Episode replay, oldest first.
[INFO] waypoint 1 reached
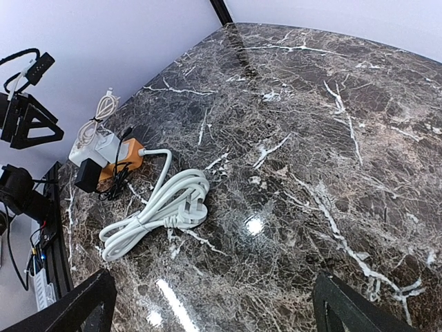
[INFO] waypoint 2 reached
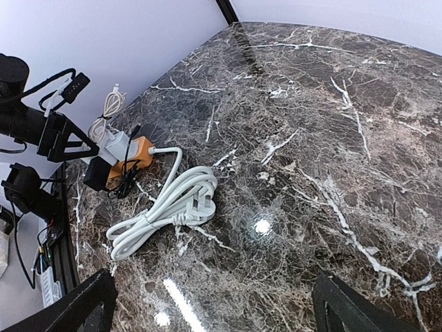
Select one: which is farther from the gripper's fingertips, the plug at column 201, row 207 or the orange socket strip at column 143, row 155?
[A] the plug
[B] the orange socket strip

B

